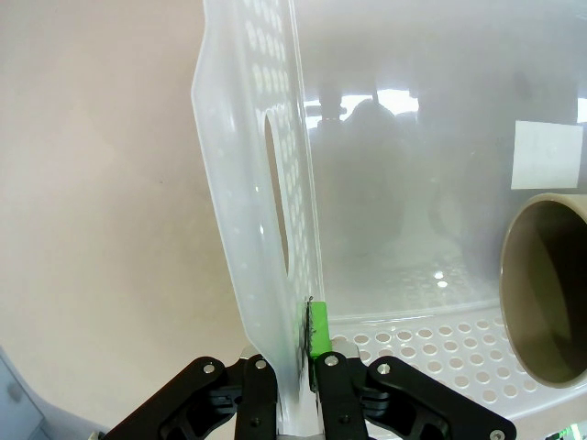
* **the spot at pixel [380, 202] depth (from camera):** 17.2 centimetres
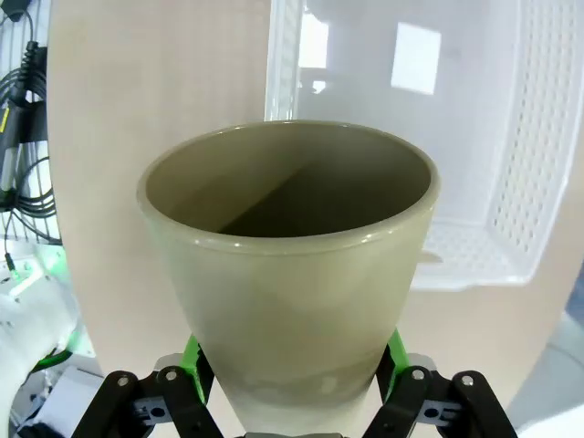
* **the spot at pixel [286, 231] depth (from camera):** 14.2 centimetres
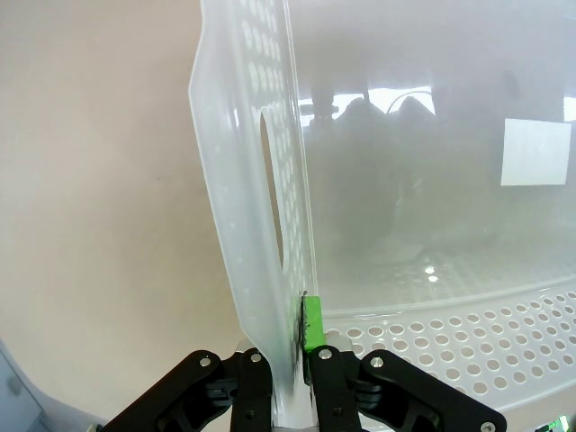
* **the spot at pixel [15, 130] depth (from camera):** 18.0 centimetres
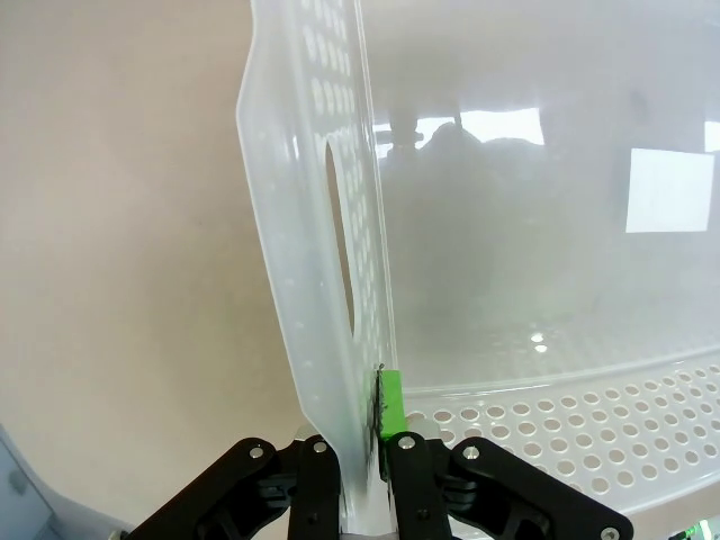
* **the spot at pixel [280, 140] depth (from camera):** 7.3 centimetres
